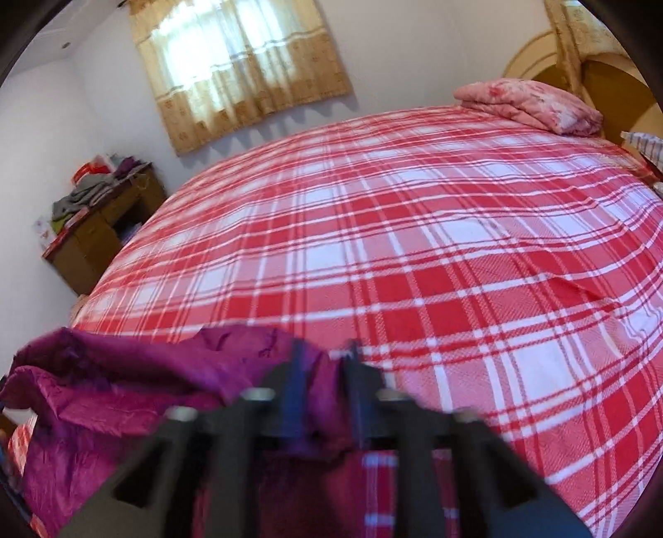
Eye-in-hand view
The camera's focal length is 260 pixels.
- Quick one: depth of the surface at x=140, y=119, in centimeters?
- 148.1cm
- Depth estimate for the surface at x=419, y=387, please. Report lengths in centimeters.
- 15.7cm
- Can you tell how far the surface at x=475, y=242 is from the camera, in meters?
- 0.232m
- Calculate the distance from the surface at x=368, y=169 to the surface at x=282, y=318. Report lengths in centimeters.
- 35.0cm
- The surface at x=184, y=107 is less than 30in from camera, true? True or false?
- false
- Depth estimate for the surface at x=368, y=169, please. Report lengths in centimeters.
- 45.0cm
